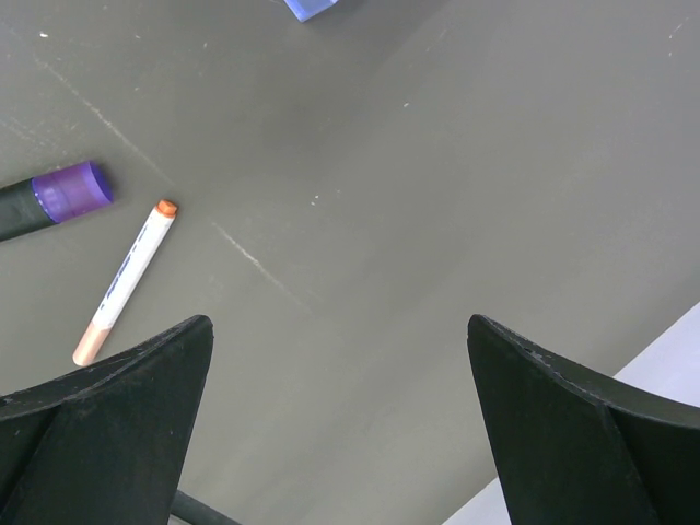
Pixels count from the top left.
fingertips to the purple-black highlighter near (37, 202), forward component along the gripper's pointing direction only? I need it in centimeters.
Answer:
9.5 cm
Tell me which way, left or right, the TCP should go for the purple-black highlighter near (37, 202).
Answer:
Left
